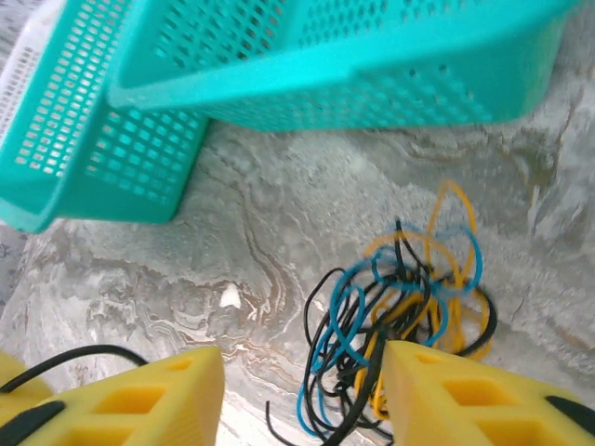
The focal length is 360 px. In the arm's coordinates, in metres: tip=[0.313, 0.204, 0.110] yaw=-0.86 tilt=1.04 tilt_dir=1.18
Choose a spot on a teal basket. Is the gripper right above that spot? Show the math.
Teal basket: pixel (257, 64)
Where the gripper would land: (436, 371)
Gap right in the image ≈ -0.008 m
Gap up in the image ≈ 0.102 m
Image right, in the arm's axes = (cos(yaw), sin(yaw)) = (cos(-0.86), sin(-0.86)) = (0.652, -0.758)
Image up, in the arm's axes = (-sin(yaw), cos(yaw)) = (0.758, 0.652)
Move = gap right · image right + gap up · image up = -0.008 · (0.652, -0.758) + 0.102 · (0.758, 0.652) = (0.072, 0.073) m
New position = tip + move = (0.313, 0.204) + (0.072, 0.073) = (0.385, 0.277) m
Distance to move = √(0.072² + 0.073²) = 0.103 m
Lined up (within 0.02 m)? 0.103 ≥ 0.02, so no
